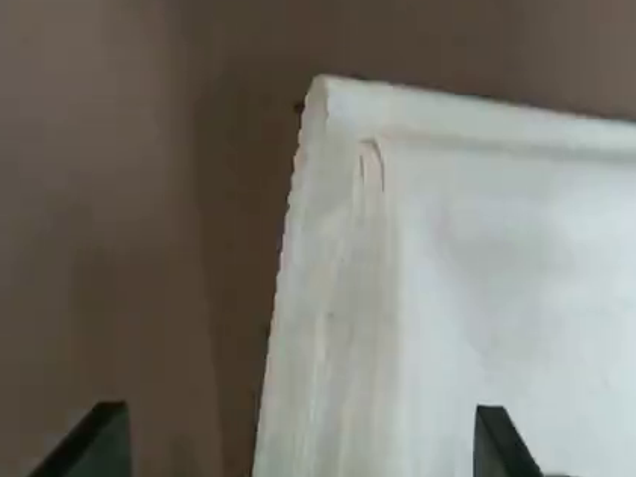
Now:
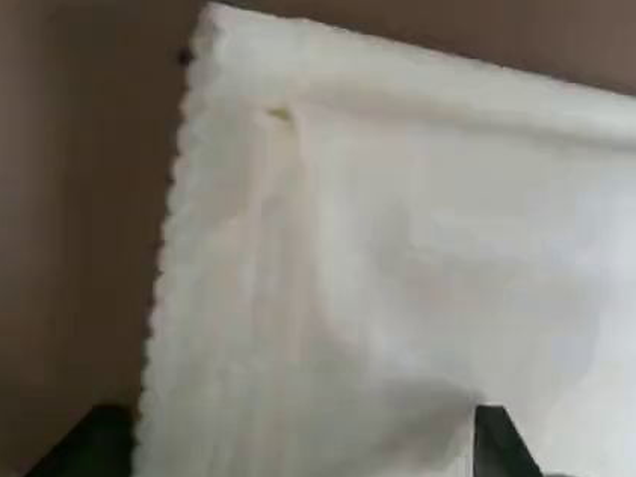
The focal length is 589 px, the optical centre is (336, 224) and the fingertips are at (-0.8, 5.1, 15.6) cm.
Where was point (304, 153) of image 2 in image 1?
[387, 168]
